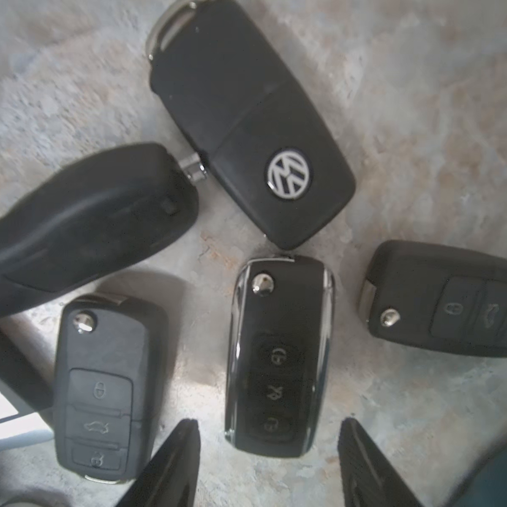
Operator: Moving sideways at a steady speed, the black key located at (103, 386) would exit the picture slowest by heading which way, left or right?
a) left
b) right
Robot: b) right
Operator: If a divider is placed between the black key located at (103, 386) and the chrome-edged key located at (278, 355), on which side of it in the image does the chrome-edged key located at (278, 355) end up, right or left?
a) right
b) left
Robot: a) right
